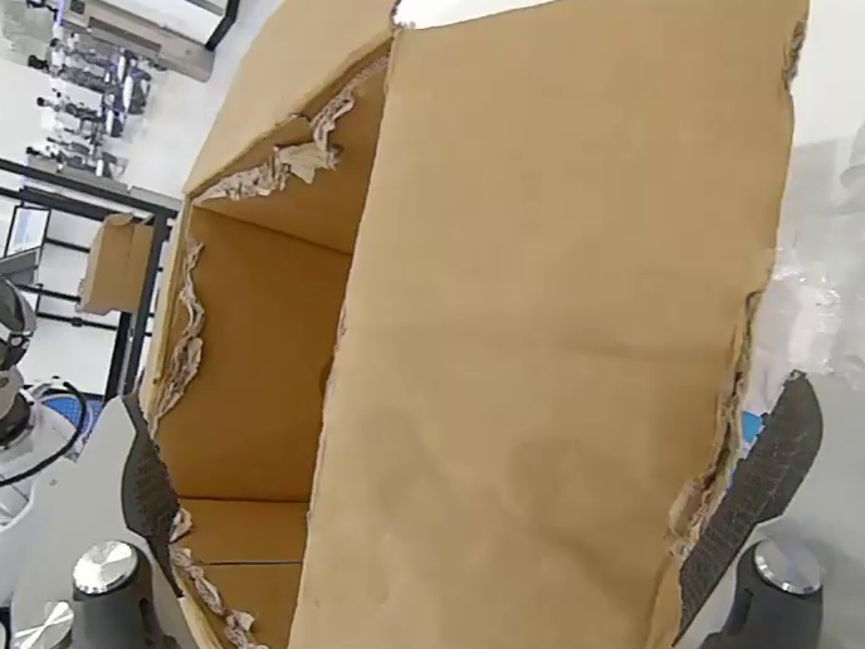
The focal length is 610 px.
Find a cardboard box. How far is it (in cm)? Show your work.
Location: (121, 255)
Edge pixels: (105, 312), (131, 217)
Size in pixels = sqrt((131 - 105)^2 + (312 - 217)^2) = 98 px
True size: about 22.1 cm
Depth = focal length * true size / size in pixels = 610 * 22.1 / 98 = 137.6 cm
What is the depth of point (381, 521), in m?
0.179
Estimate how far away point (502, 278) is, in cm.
16.2
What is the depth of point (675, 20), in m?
0.142
